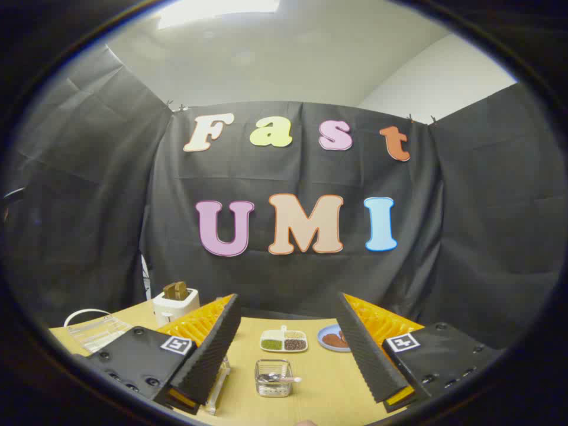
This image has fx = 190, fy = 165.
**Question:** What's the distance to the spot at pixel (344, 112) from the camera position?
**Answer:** The depth is 109.2cm.

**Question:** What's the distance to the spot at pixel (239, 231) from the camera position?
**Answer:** The depth is 92.9cm.

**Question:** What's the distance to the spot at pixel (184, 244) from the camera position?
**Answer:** The depth is 92.7cm.

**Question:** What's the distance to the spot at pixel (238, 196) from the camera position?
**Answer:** The depth is 97.4cm.

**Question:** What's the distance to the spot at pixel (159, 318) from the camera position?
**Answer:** The depth is 42.4cm.

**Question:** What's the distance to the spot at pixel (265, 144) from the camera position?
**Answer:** The depth is 105.3cm.

